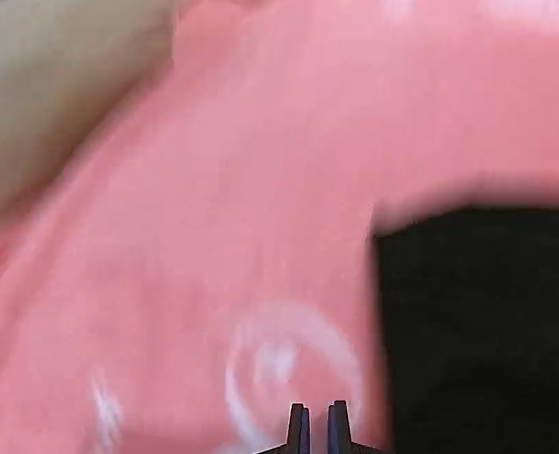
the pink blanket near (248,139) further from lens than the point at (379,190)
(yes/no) Yes.
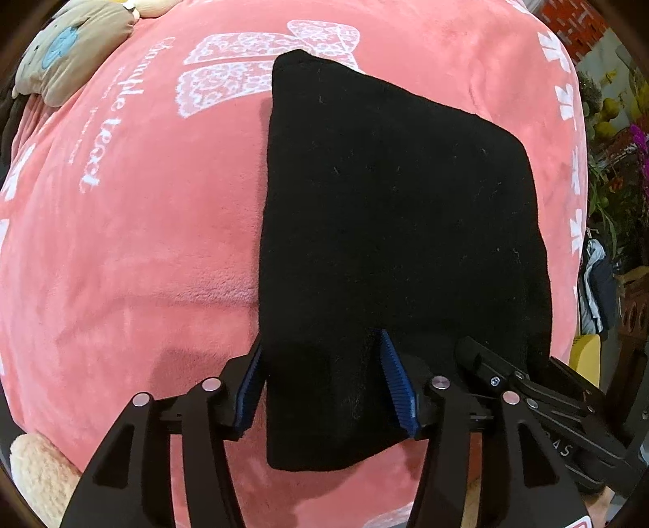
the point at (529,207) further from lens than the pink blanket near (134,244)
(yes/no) Yes.
